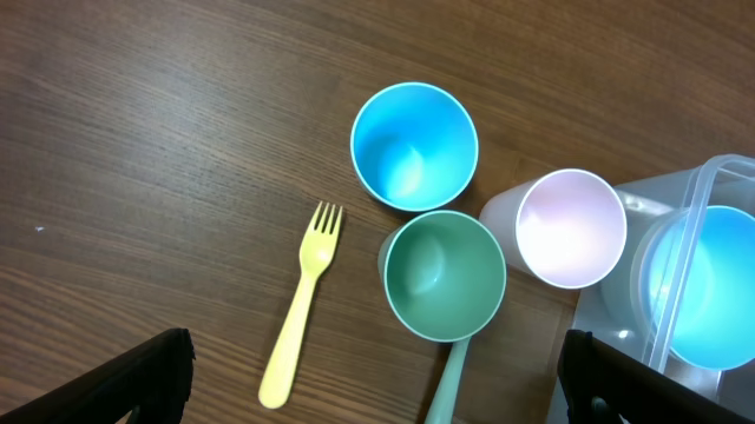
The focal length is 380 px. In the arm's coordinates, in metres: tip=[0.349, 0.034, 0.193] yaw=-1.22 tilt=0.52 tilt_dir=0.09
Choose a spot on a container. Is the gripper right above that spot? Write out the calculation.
Container: pixel (669, 196)
Spot straight below the gripper: (338, 266)
Offset right in the image ~ 0.224 m
Offset up in the image ~ 0.054 m
Image right, in the arm's axes = (cos(yaw), sin(yaw)) = (cos(-1.22), sin(-1.22)) = (0.344, -0.939)
Image up, in the arm's axes = (-sin(yaw), cos(yaw)) = (0.939, 0.344)
Move = offset right * image right + offset up * image up = 0.224 * (0.344, -0.939) + 0.054 * (0.939, 0.344) = (0.128, -0.192) m
New position = tip + move = (0.349, 0.034) + (0.128, -0.192) = (0.477, -0.158) m
Distance to move = sqrt(0.128**2 + (-0.192)**2) = 0.231 m
Lined up (within 0.02 m)? 0.231 >= 0.02, so no
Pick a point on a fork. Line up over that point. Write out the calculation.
Fork: pixel (321, 236)
Spot straight below the gripper: (338, 266)
Offset right in the image ~ -0.014 m
Offset up in the image ~ 0.024 m
Image right, in the arm's axes = (cos(yaw), sin(yaw)) = (cos(-1.22), sin(-1.22)) = (0.344, -0.939)
Image up, in the arm's axes = (-sin(yaw), cos(yaw)) = (0.939, 0.344)
Move = offset right * image right + offset up * image up = -0.014 * (0.344, -0.939) + 0.024 * (0.939, 0.344) = (0.018, 0.021) m
New position = tip + move = (0.349, 0.034) + (0.018, 0.021) = (0.367, 0.055) m
Distance to move = sqrt(0.018**2 + 0.021**2) = 0.028 m
Already lined up (within 0.02 m)? 0.028 >= 0.02, so no
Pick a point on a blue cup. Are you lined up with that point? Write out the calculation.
Blue cup: pixel (415, 147)
Spot straight below the gripper: (338, 266)
Offset right in the image ~ 0.059 m
Offset up in the image ~ 0.094 m
Image right, in the arm's axes = (cos(yaw), sin(yaw)) = (cos(-1.22), sin(-1.22)) = (0.344, -0.939)
Image up, in the arm's axes = (-sin(yaw), cos(yaw)) = (0.939, 0.344)
Move = offset right * image right + offset up * image up = 0.059 * (0.344, -0.939) + 0.094 * (0.939, 0.344) = (0.109, -0.023) m
New position = tip + move = (0.349, 0.034) + (0.109, -0.023) = (0.458, 0.011) m
Distance to move = sqrt(0.109**2 + (-0.023)**2) = 0.111 m
Lined up (within 0.02 m)? 0.111 >= 0.02, so no
